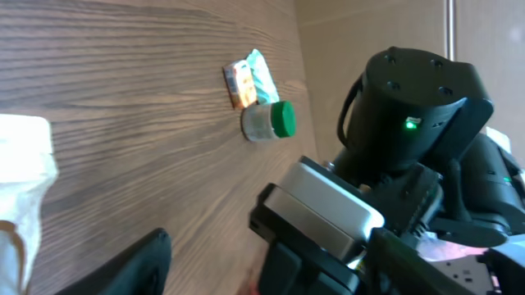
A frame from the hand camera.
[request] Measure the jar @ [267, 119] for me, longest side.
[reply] It measures roughly 3.8 inches.
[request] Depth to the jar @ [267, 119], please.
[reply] Depth: 18.2 inches.
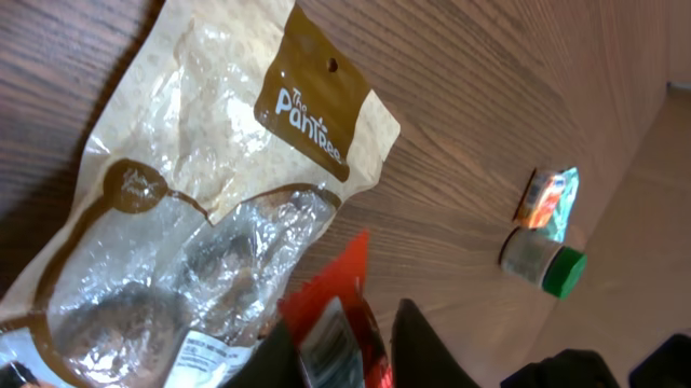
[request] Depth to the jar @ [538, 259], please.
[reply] Depth: 17.4 inches.
